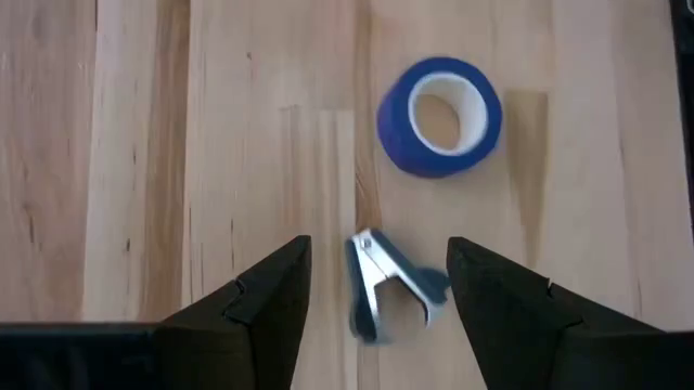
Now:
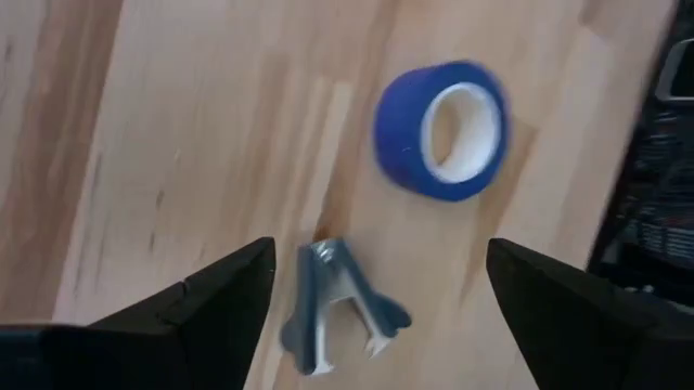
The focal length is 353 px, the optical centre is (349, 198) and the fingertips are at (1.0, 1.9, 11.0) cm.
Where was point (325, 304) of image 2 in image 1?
[373, 285]
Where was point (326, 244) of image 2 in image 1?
[364, 234]
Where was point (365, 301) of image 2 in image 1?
[409, 277]
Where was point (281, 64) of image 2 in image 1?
[292, 111]
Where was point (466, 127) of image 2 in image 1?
[460, 108]
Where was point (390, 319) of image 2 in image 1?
[437, 287]
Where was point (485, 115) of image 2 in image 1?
[467, 92]
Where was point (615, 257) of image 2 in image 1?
out of view
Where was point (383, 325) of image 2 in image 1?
[431, 294]
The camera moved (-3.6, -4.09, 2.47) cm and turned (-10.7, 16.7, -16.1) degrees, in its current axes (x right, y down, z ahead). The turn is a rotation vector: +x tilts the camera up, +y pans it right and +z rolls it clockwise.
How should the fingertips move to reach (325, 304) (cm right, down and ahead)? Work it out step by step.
In image 1: (373, 285)
Lens distortion: small
With the camera's turn undone = (373, 285) rotated by (10.7, -16.7, 16.1) degrees = (254, 208)
Disparity in y = 208 - 304 = -96 px
Pixels from centre = 208 - 198 = 10 px
Depth = (focal length × move down - pixels from centre × move ahead) / disparity = (353 × (-4.09) - 10 × 2.47) / (-96) = (-1443.77 - 24.7) / (-96) = -1468.47 / (-96) = 15.3 cm
Right of the camera = (x - centre x) × depth / focal length = (325 - 349) × 15.3 / 353 = -1.0 cm
Down from the camera = (y - centre y) × depth / focal length = (304 - 198) × 15.3 / 353 = 4.6 cm
Offset = (right, down, depth) - fingertips = (-1.0, 4.6, 15.3) - (1.0, 1.9, 11.0) = (-2.0, 2.7, 4.3) cm
Between the fingers? no
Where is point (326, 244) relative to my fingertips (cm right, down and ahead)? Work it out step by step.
In image 1: (364, 234)
Lens distortion: small
With the camera's turn undone = (364, 234) rotated by (10.7, -16.7, 16.1) degrees = (259, 156)
Disparity in y = 156 - 244 = -88 px
Pixels from centre = 156 - 198 = -42 px
Depth = (focal length × move down - pixels from centre × move ahead) / disparity = (353 × (-4.09) - (-42) × 2.47) / (-88) = (-1443.77 - (-103.74)) / (-88) = -1340.03 / (-88) = 15.2 cm
Right of the camera = (x - centre x) × depth / focal length = (326 - 349) × 15.2 / 353 = -1.0 cm
Down from the camera = (y - centre y) × depth / focal length = (244 - 198) × 15.2 / 353 = 2.0 cm
Offset = (right, down, depth) - fingertips = (-1.0, 2.0, 15.2) - (1.0, 1.9, 11.0) = (-2.0, 0.1, 4.2) cm
Between the fingers? no
